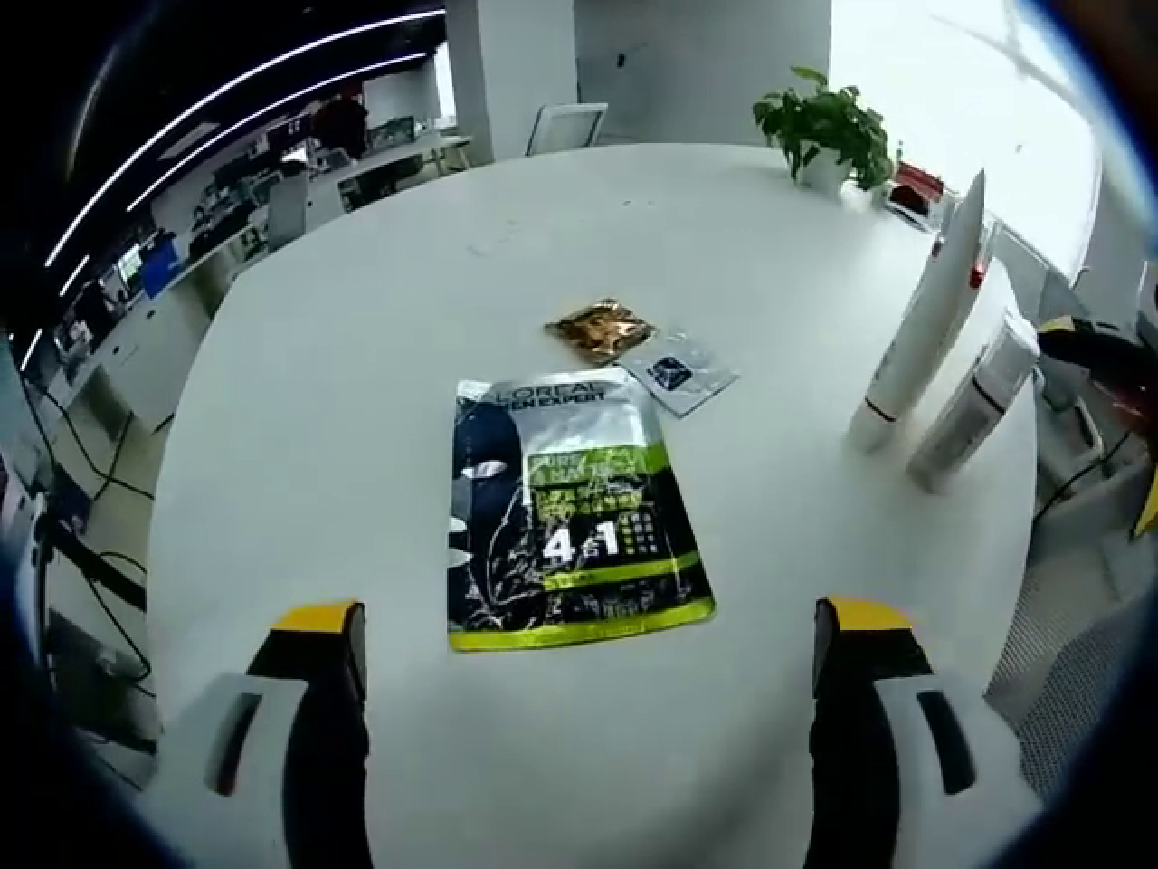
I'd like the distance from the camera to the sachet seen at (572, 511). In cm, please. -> 18.4 cm.
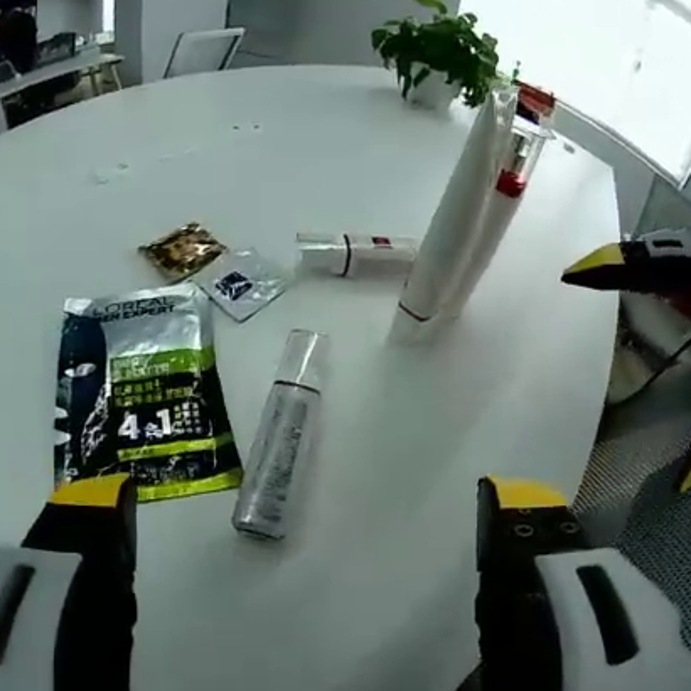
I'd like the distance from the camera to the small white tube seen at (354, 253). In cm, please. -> 28.0 cm.
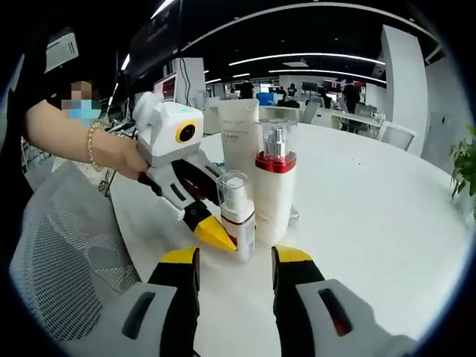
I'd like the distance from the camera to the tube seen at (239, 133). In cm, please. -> 17.7 cm.
